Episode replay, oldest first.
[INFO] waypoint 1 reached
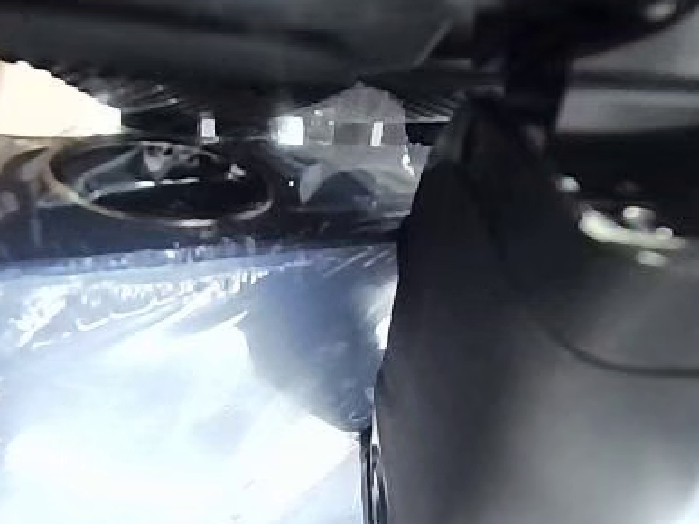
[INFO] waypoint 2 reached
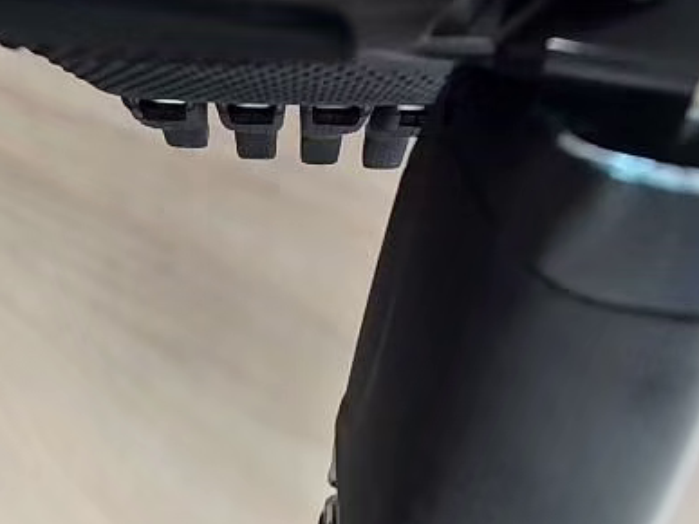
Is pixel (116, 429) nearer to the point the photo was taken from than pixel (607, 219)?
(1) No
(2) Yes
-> 1
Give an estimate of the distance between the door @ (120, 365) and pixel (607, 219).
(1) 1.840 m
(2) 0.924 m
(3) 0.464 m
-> 3
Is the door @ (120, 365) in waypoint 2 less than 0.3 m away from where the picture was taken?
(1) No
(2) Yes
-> 1
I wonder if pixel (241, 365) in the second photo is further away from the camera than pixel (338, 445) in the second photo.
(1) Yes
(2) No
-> 1
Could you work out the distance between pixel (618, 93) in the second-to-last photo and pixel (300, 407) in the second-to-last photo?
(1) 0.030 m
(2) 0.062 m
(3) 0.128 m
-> 2
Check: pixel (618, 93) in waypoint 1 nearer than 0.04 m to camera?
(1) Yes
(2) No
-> 2
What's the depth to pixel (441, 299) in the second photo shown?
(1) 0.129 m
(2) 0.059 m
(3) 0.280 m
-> 2
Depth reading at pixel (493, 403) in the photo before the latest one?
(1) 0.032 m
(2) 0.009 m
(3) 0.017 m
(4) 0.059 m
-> 4
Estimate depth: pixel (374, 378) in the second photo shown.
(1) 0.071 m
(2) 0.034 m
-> 1
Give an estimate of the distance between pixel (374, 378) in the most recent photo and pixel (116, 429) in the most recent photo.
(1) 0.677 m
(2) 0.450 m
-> 2
